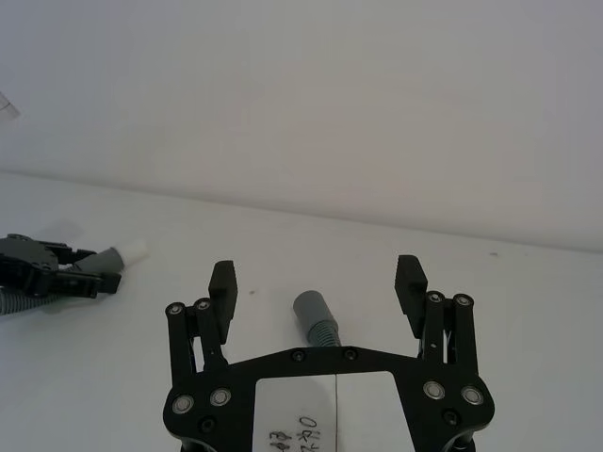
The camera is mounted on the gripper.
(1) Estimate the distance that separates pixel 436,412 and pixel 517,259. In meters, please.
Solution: 0.371 meters
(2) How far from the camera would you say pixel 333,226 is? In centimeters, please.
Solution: 44.7 centimeters
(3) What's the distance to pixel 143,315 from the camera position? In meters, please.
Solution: 0.323 meters
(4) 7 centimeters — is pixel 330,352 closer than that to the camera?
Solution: No
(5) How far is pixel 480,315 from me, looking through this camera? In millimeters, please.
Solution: 339 millimeters
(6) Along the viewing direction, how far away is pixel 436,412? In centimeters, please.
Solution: 10.0 centimeters
